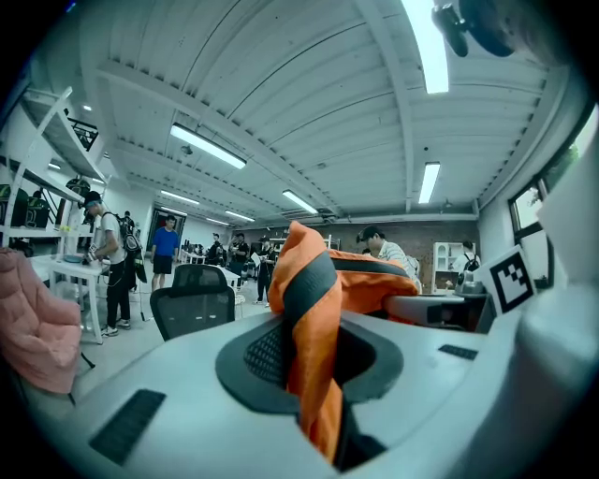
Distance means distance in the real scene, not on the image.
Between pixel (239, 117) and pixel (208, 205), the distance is 3.89 meters.
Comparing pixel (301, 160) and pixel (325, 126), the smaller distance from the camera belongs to pixel (325, 126).
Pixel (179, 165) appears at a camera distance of 2.47 meters.
